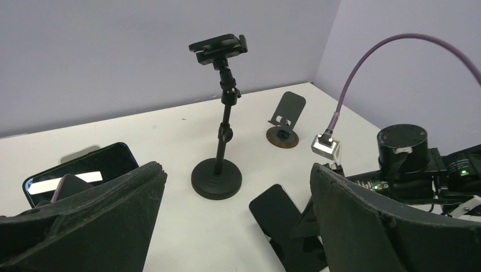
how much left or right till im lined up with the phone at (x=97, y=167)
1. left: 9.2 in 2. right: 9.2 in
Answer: 1
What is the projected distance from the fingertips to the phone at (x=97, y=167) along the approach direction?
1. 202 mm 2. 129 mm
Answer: 2
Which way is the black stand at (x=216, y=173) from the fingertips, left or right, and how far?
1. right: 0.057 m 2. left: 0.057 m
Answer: 2
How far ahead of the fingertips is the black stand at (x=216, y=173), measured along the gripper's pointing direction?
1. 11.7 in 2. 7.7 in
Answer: 2
